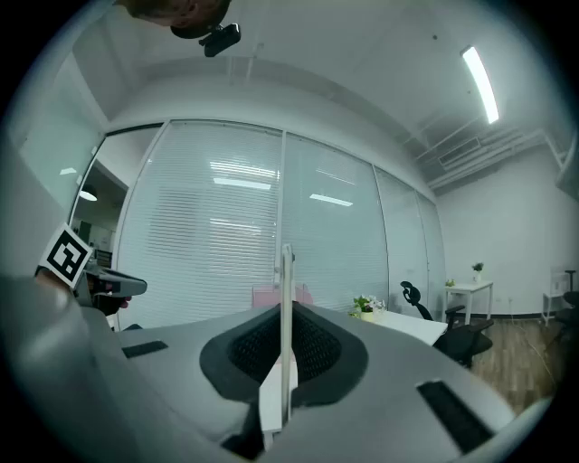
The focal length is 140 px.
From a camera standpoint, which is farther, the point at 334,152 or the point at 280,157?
the point at 334,152

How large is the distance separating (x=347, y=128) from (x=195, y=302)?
2.36 m

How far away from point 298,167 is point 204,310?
1.20 meters

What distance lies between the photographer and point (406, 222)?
143.4 centimetres

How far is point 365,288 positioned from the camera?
1.01 m

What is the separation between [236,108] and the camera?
3.382ft

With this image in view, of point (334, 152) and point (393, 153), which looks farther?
point (393, 153)

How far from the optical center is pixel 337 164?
1.23 m

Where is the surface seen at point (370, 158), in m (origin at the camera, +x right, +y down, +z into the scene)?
(1.020, -0.913, 1.456)

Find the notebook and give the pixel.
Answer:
[286, 298]

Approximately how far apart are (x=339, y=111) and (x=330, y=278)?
2246mm

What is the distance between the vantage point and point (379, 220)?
1.24 metres

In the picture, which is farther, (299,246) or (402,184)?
(402,184)

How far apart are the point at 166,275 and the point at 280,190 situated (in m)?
0.93

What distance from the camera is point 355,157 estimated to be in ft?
4.46

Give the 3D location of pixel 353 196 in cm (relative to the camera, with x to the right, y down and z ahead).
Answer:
(59.5, -32.1, 118.6)

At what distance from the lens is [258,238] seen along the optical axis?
2.779 feet

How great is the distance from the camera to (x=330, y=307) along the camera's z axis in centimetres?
88.1

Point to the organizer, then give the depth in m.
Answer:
(267, 295), 0.767 m
